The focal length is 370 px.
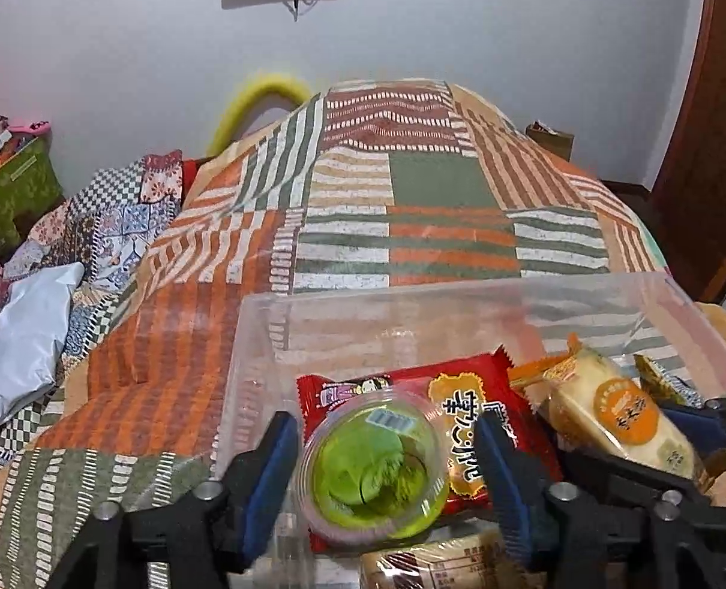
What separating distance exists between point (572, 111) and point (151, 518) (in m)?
1.98

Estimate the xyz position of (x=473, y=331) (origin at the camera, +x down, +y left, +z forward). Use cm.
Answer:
(2.6, -7.8, 25.4)

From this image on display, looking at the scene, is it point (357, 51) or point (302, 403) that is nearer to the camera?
point (302, 403)

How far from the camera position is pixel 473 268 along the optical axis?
0.989ft

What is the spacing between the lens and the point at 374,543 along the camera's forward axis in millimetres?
104

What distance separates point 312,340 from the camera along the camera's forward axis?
0.809 feet

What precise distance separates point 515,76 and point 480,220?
1.42 meters

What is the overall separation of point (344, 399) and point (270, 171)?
335mm

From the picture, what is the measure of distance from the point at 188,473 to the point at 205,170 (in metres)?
0.65

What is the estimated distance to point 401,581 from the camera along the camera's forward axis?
8.4 centimetres

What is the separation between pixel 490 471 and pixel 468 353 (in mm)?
156

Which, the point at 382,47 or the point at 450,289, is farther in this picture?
the point at 382,47

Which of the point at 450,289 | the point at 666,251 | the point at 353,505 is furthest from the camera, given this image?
the point at 666,251

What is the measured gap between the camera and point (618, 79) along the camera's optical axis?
4.232 ft

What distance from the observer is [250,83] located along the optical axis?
1179mm

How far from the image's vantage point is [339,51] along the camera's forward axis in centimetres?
115.7

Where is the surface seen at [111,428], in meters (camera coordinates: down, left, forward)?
(0.080, 0.161, 0.181)

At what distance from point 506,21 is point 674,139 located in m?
1.26

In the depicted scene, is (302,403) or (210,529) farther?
(302,403)

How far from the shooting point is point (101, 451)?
0.17 m

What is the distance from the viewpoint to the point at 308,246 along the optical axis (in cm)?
29.9

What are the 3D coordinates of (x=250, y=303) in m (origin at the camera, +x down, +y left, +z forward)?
(0.004, 0.052, 0.164)

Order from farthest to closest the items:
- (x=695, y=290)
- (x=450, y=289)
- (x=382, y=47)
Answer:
(x=695, y=290)
(x=382, y=47)
(x=450, y=289)
